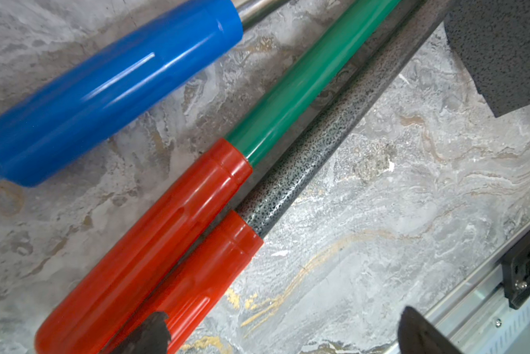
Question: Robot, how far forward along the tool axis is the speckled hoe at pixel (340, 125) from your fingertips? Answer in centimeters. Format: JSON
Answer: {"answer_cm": 8.4}

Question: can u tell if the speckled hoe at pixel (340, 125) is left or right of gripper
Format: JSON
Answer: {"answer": "right"}

